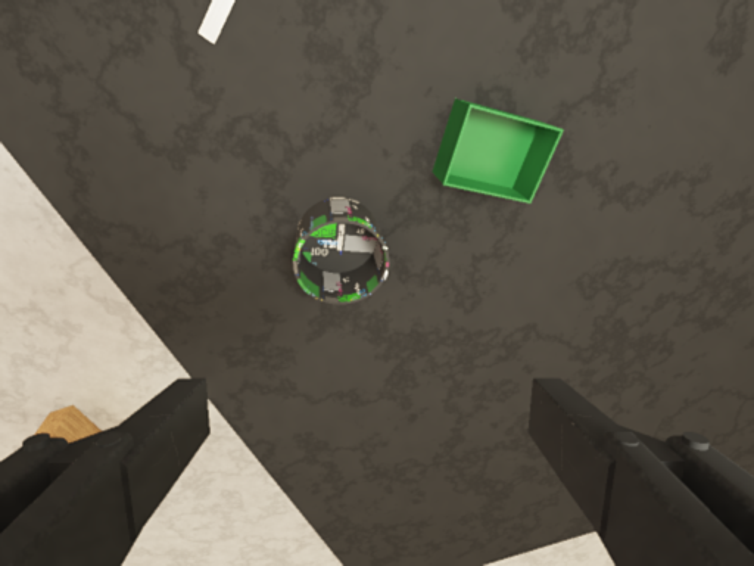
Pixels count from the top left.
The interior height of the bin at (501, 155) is 48 mm.
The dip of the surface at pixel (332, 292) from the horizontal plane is 89°.
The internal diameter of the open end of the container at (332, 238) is 102 mm.
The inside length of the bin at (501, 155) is 108 mm.
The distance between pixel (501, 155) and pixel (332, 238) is 233 mm.
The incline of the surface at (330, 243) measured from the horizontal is 0°.
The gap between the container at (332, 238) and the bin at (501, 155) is 89 mm.
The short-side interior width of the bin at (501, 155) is 80 mm.
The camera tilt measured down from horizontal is 58°.
